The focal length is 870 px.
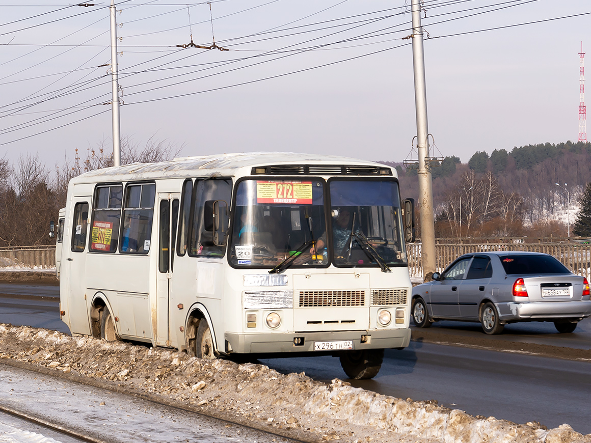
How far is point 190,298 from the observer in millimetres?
10819

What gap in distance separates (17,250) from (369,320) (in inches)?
1958

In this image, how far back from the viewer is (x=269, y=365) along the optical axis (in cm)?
1243

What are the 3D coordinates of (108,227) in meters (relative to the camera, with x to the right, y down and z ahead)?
(-2.84, 0.10, 13.22)

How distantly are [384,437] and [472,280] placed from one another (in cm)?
1003

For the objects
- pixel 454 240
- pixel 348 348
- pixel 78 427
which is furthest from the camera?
pixel 454 240

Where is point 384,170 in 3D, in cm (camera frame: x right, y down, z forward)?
(110, -63, 1081)

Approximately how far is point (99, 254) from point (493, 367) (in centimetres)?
607

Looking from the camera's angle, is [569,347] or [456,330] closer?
[569,347]

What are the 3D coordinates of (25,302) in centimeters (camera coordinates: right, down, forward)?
(-819, 246, 2635)

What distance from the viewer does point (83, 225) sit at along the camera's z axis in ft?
46.1

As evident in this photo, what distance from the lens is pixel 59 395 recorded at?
376 inches

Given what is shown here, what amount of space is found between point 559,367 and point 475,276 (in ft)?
17.0

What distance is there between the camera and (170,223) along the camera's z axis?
11.5m

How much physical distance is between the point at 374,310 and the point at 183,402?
2523 millimetres

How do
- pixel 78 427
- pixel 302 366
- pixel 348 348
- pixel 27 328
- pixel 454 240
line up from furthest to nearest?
pixel 454 240, pixel 27 328, pixel 302 366, pixel 348 348, pixel 78 427

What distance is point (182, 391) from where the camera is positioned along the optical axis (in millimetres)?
9549

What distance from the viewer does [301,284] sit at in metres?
9.96

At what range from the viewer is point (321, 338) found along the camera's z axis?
9999 millimetres

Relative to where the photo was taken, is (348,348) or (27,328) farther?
(27,328)

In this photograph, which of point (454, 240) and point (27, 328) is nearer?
point (27, 328)

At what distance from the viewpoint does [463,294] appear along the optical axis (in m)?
16.8

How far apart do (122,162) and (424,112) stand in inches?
1338
